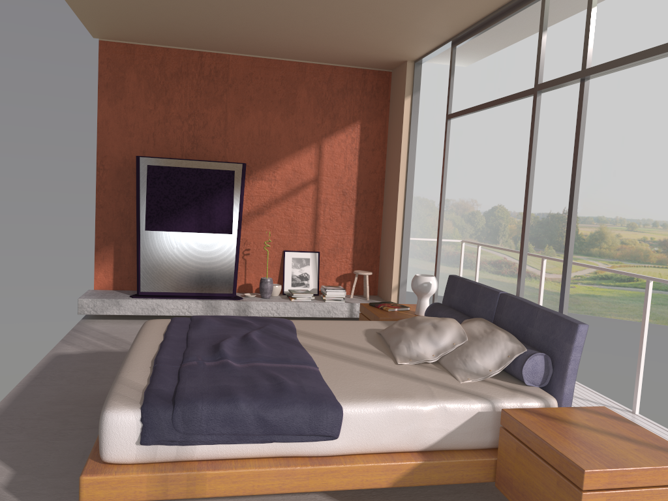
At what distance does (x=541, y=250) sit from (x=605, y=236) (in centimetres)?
229

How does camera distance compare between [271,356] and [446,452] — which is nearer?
[446,452]

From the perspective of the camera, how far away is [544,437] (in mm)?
2434

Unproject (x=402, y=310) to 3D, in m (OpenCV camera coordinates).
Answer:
(0.60, 0.52, 5.08)

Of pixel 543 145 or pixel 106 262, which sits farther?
pixel 543 145

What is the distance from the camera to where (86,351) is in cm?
524

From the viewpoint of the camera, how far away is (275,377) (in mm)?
2876

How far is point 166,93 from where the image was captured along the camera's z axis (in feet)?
22.3

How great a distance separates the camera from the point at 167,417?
8.21 ft

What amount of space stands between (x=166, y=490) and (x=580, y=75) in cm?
340

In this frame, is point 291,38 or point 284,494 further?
point 291,38

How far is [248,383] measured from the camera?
2.80 m

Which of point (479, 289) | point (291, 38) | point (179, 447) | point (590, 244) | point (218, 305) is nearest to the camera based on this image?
point (179, 447)

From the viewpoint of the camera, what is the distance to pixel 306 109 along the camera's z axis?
23.4 ft

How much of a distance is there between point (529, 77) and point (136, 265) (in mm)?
19375

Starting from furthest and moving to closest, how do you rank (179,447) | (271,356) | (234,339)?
1. (234,339)
2. (271,356)
3. (179,447)

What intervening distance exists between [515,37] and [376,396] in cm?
424

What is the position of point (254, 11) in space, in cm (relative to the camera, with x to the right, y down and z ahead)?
(-72, -217, 526)

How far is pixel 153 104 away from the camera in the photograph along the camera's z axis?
677 centimetres

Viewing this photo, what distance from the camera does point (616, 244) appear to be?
21.1 metres

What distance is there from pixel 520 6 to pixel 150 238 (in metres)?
4.40

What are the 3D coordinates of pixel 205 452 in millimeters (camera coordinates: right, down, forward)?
(-572, 896, 2568)

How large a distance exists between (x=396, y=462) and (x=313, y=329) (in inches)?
62.1
